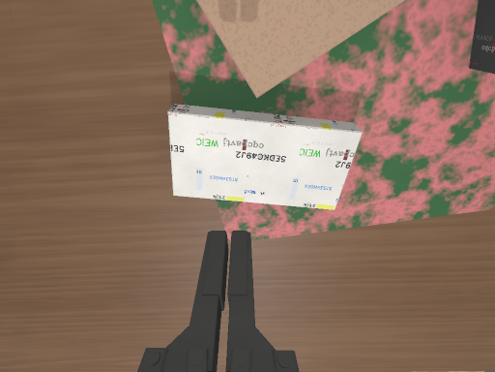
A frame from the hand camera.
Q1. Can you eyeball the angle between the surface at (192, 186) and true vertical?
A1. About 90 degrees

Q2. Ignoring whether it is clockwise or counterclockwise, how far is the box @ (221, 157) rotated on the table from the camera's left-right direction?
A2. About 6 degrees

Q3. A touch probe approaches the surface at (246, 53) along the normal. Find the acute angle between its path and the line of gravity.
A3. About 0 degrees

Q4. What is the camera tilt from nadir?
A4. About 33 degrees

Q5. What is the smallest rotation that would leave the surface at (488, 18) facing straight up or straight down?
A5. About 90 degrees

